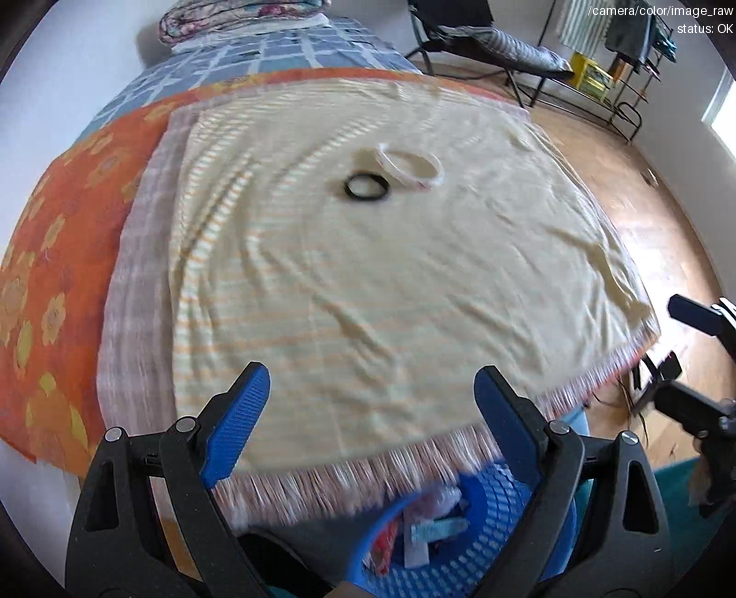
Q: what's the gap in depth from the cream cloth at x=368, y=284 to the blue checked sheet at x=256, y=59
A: 32.4 cm behind.
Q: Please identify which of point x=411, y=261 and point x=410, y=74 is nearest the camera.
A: Point x=411, y=261 is nearer the lens.
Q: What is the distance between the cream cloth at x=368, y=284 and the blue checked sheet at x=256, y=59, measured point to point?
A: Straight line: 76.8 cm.
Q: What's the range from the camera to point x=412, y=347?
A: About 19.4 cm.
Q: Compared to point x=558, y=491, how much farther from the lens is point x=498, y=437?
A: Close to 4.1 cm.
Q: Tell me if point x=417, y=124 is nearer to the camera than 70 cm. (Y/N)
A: Y
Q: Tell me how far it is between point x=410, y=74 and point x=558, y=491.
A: Around 67.7 cm, point to point.
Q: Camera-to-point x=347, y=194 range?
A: I'd say 24.9 cm.
